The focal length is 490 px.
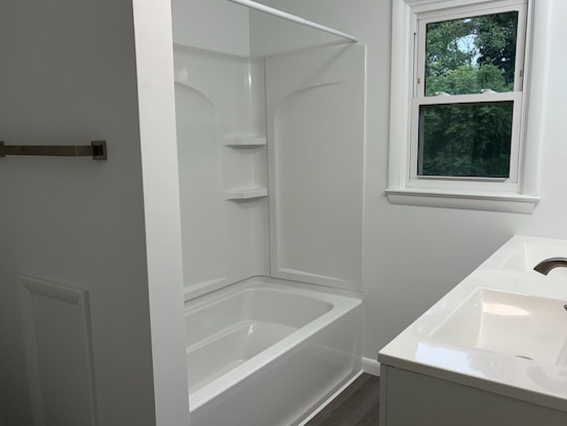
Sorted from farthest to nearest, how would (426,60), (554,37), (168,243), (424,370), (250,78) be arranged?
(250,78), (426,60), (554,37), (168,243), (424,370)

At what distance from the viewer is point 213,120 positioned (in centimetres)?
293

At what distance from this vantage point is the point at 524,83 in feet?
7.59

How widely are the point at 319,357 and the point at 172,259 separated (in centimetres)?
133

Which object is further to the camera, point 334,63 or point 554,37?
point 334,63

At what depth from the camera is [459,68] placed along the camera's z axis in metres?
2.51

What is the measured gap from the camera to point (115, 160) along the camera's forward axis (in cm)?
139

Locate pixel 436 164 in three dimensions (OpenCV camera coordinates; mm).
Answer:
(828, -261, 2645)

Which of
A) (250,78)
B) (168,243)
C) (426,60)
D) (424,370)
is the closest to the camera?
(424,370)

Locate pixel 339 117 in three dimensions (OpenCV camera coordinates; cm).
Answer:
(33, -55, 283)

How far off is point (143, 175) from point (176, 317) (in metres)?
0.45

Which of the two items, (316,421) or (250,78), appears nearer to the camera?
(316,421)

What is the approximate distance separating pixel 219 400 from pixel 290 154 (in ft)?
5.38

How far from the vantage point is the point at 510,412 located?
104cm

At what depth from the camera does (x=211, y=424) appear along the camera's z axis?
6.00 feet

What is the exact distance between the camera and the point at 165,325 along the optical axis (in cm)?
145

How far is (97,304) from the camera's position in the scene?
5.06 ft

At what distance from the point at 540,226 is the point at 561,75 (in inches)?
27.4

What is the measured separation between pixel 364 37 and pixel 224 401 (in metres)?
1.99

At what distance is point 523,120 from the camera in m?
2.35

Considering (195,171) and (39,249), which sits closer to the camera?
(39,249)

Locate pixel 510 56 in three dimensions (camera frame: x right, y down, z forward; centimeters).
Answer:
(110, -76, 237)

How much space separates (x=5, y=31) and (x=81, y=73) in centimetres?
39
